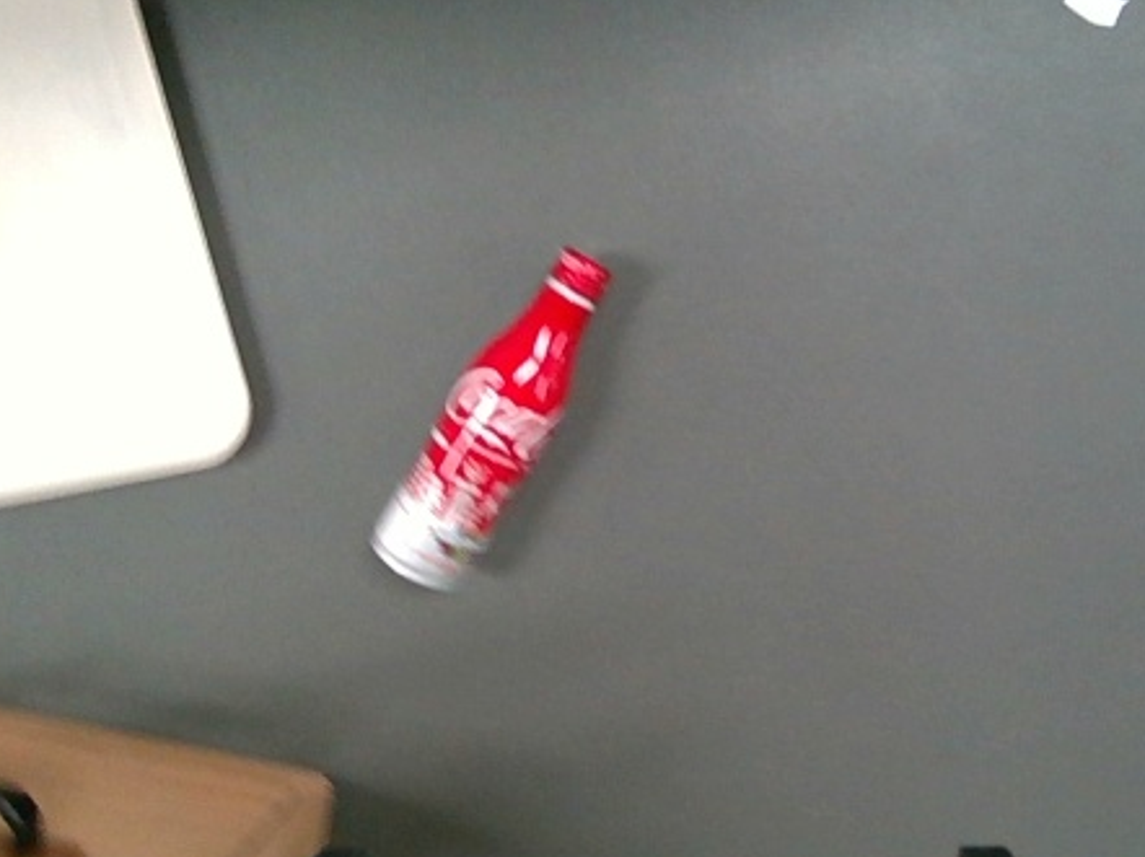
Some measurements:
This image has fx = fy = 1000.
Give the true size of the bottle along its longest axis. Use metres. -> ~0.185 metres
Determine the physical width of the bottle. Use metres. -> ~0.054 metres
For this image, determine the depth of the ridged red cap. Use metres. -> ~0.492 metres
